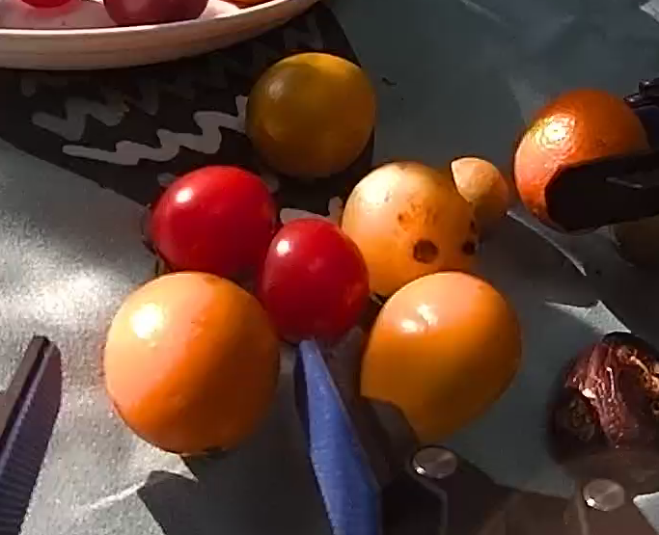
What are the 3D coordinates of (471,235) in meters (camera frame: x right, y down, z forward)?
(0.038, -0.008, 0.156)

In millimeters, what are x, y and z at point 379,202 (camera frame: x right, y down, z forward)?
(13, -16, 152)

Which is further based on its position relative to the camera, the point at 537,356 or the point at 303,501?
the point at 537,356

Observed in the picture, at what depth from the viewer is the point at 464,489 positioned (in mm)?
82

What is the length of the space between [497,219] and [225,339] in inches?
4.26

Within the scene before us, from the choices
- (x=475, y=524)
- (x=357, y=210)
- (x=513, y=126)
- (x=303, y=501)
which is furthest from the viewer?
(x=513, y=126)

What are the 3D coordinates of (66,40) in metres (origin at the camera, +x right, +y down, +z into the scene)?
(-0.074, -0.065, 0.148)

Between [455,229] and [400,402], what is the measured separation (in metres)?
0.048

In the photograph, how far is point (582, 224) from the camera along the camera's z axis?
160 mm

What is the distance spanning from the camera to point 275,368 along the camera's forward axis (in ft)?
0.402

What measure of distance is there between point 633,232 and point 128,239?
7.00 inches

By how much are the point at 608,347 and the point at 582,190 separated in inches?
1.79

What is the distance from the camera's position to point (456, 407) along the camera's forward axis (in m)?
0.131

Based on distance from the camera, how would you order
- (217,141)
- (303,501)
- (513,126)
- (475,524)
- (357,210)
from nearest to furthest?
(475,524)
(303,501)
(357,210)
(217,141)
(513,126)

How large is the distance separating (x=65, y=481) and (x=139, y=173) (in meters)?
0.094

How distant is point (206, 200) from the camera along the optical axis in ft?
0.465

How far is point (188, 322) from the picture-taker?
110 millimetres

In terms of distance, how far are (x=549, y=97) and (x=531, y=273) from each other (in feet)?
0.349

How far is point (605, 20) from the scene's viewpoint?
12.76 inches

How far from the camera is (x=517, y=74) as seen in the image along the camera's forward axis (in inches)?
10.29

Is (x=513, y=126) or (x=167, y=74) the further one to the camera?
(x=513, y=126)

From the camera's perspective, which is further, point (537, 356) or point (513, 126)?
point (513, 126)

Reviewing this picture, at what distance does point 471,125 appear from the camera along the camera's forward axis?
0.230 metres
